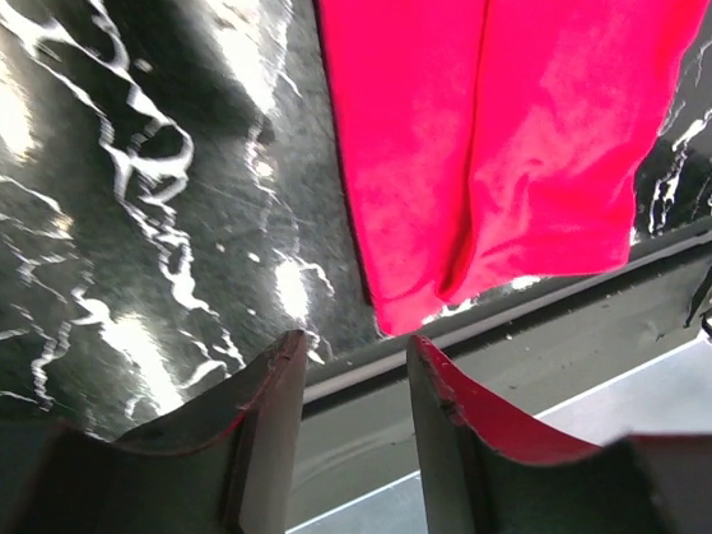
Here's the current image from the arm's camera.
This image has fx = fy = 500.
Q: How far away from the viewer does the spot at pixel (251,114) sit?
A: 0.171 m
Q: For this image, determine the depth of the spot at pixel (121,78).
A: 0.149 m
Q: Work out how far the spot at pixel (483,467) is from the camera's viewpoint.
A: 0.060 m
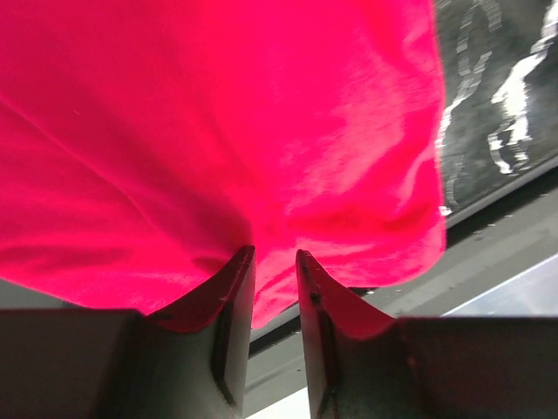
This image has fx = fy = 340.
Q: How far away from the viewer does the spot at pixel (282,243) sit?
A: 0.154 m
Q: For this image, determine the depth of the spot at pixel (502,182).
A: 0.202 m
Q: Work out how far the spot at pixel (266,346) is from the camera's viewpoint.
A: 0.257 m
